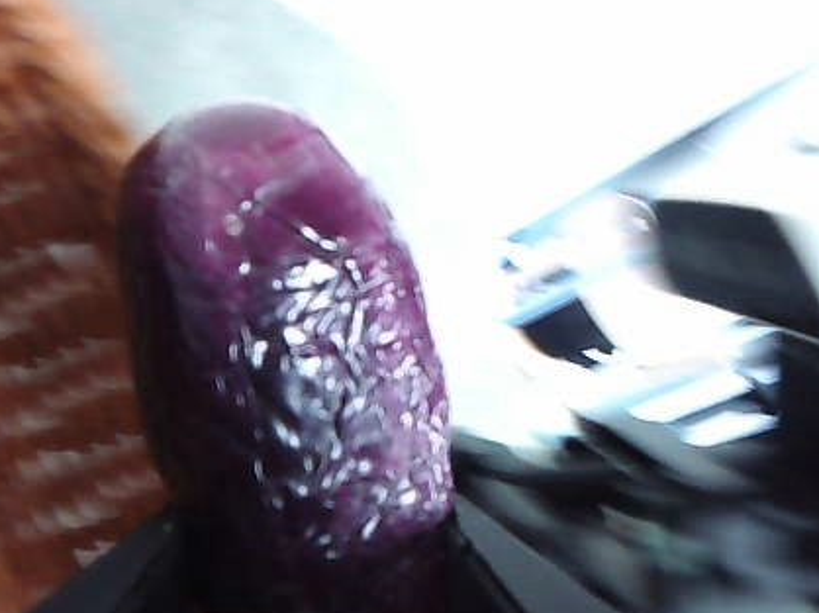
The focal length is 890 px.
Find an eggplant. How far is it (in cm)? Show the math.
Pixel: (294, 465)
Endpoints: (168, 487), (449, 447)
Apparent span = sqrt((449 - 168)^2 + (487 - 447)^2) = 284 px
True span ≈ 3.8 cm
Depth = focal length * true span / apparent span = 890 * 3.8 / 284 = 11.9 cm
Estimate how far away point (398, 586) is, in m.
0.116
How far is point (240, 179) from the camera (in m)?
0.111
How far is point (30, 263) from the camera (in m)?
0.234
